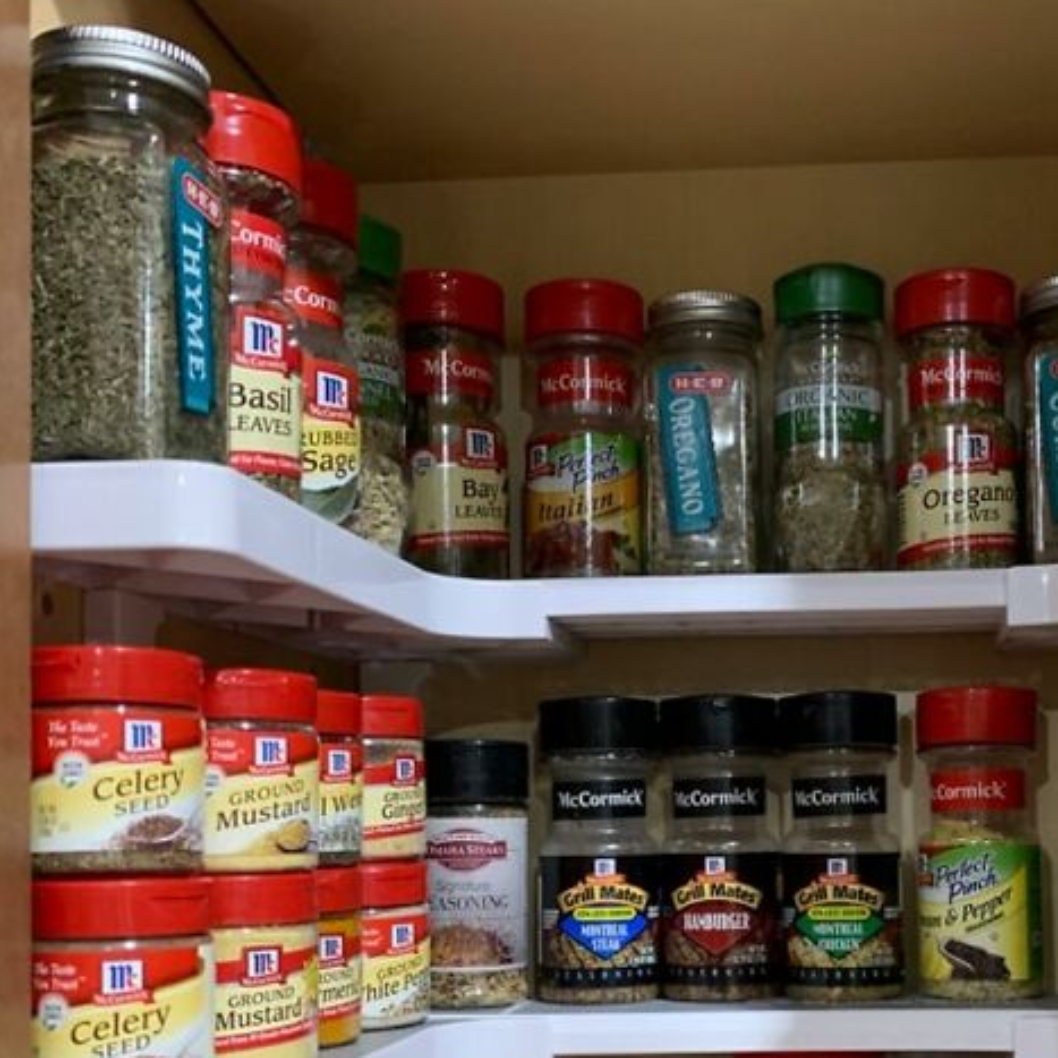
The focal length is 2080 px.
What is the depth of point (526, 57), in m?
0.693
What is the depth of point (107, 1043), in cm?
49.6
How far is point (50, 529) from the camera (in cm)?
48.9
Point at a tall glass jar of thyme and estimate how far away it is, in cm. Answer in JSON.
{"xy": [123, 250], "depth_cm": 50.6}
